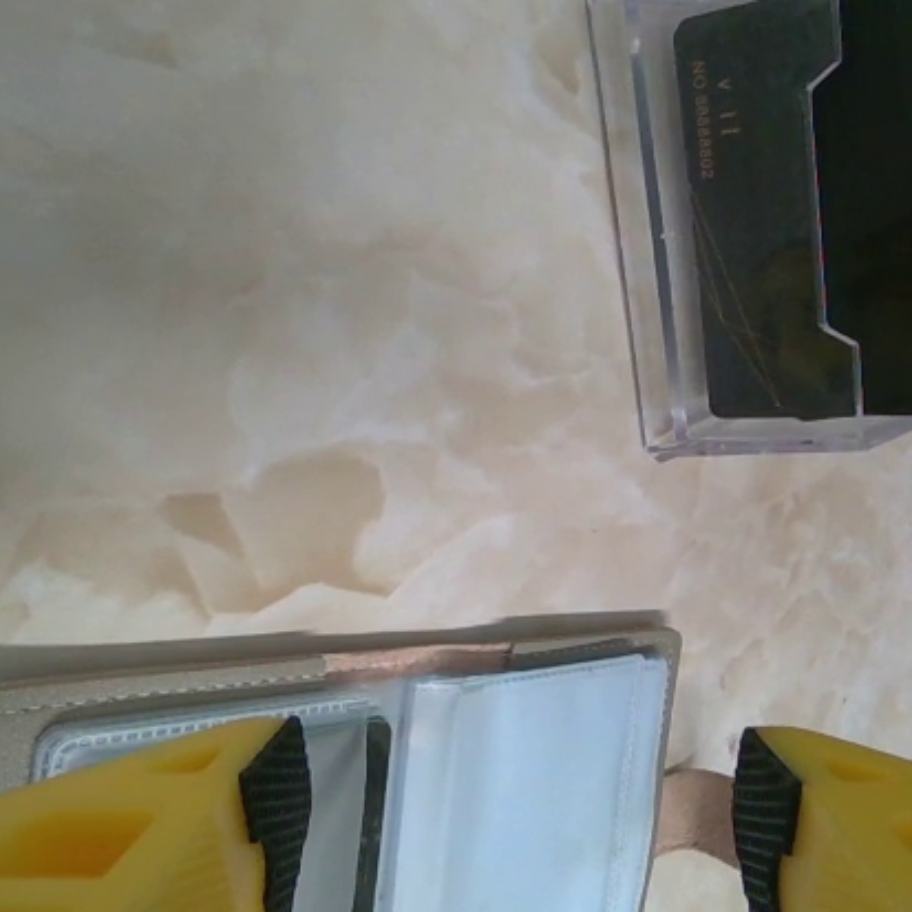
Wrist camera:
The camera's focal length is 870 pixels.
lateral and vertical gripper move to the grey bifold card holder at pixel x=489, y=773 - Left: 0.6 cm; down: 6.1 cm.
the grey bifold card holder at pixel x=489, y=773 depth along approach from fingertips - 5.7 cm.
